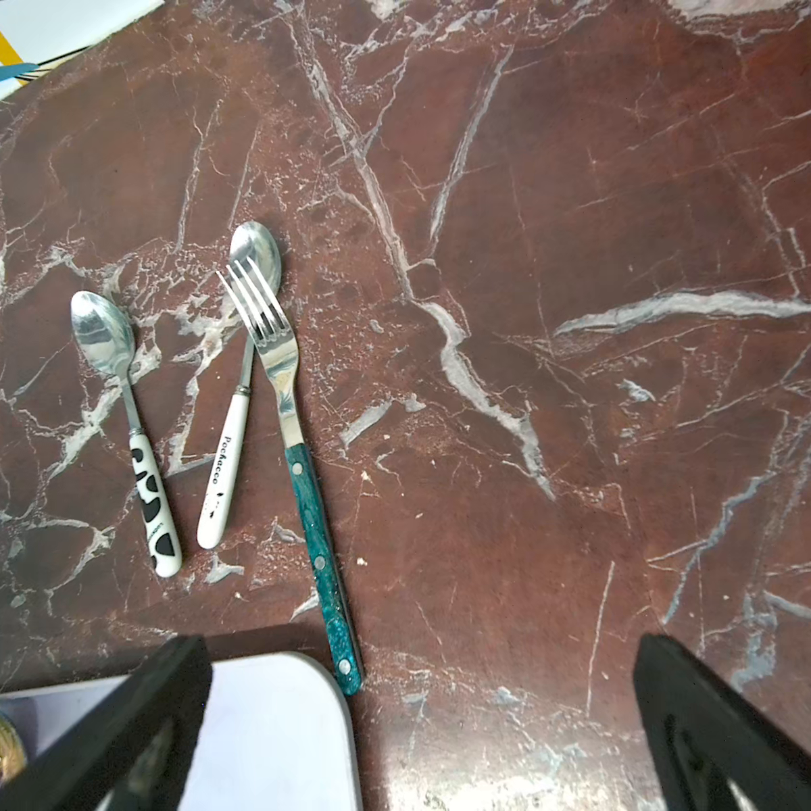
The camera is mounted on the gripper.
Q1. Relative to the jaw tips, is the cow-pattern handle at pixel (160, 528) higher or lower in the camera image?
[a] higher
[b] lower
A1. [a]

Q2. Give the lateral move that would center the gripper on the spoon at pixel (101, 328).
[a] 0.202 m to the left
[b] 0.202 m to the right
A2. [a]

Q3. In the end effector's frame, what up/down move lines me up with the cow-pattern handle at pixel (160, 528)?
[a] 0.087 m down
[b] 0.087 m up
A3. [a]

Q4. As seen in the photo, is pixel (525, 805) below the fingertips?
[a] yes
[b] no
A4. [a]

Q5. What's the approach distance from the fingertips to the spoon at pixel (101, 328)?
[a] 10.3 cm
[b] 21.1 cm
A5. [b]

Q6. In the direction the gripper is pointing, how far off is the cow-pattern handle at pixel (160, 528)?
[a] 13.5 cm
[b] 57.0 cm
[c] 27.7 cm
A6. [a]

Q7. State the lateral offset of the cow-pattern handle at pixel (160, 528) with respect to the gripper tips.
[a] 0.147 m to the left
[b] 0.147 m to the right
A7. [a]

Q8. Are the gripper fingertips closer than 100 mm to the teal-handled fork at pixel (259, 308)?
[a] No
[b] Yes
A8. [a]

